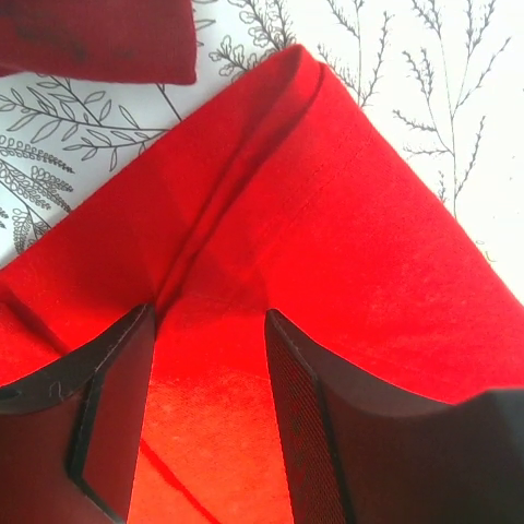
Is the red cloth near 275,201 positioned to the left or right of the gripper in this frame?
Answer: right
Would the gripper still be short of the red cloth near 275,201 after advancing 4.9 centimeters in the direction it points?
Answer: no
